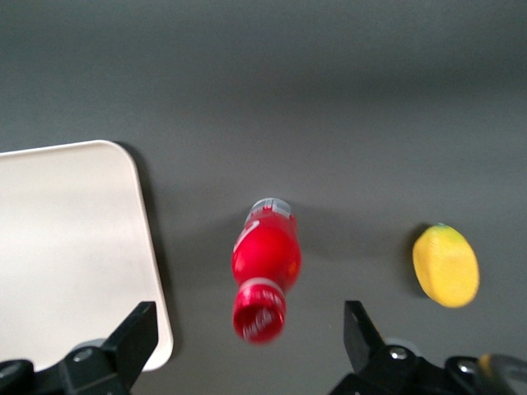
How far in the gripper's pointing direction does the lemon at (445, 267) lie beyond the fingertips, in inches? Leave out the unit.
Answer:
5.3
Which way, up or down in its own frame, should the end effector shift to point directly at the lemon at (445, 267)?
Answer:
down
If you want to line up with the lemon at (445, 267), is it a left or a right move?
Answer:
right
